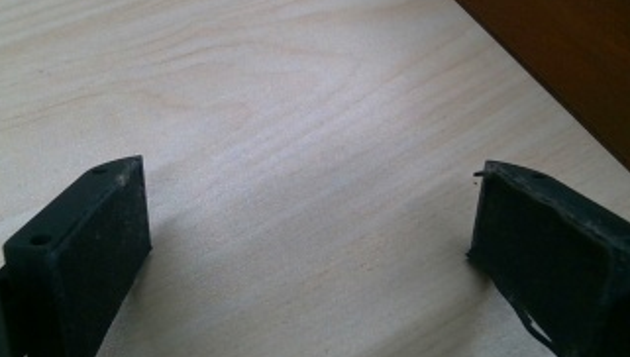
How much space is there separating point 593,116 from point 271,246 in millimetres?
93

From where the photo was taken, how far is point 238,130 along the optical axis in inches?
4.57

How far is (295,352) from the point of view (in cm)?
9.2

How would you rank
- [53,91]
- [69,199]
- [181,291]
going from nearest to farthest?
1. [69,199]
2. [181,291]
3. [53,91]

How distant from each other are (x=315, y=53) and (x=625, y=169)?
0.090 metres

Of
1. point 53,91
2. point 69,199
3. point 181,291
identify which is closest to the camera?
point 69,199

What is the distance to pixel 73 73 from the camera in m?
0.121

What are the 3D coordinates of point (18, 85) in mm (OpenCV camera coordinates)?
(-88, -28, 117)

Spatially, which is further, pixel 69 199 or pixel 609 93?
pixel 609 93

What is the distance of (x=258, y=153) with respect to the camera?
4.47 inches

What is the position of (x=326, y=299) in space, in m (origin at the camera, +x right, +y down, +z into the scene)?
(0.002, 0.027, 0.098)

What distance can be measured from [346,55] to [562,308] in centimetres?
8.8

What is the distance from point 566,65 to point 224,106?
0.311 ft

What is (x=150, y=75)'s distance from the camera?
122mm

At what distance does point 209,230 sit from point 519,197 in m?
0.067

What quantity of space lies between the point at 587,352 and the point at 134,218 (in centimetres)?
7.9

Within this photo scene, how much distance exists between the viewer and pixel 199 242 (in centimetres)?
10.1

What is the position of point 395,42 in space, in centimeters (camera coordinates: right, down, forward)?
(2.5, -4.3, 13.5)

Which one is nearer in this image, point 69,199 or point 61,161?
point 69,199

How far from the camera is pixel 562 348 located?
0.235 feet

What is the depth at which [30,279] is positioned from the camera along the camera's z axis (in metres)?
0.058

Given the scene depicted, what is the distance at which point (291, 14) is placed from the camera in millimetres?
137

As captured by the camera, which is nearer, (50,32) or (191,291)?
(191,291)
